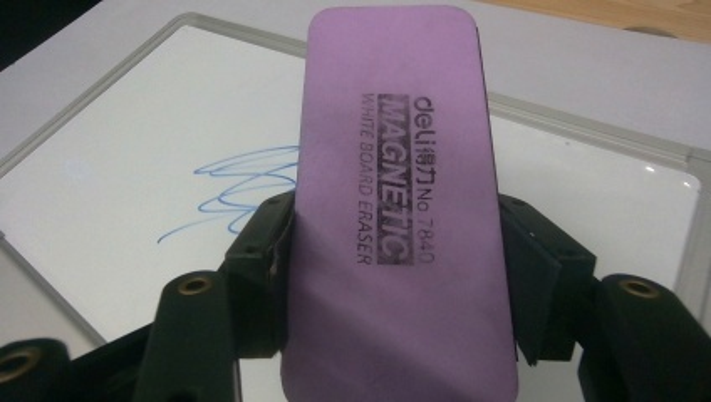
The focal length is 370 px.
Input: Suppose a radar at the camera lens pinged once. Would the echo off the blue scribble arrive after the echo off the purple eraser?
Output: yes
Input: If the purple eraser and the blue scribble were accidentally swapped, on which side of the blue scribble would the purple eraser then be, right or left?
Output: left
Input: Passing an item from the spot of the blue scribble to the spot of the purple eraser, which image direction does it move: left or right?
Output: right
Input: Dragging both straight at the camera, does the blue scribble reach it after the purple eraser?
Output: yes
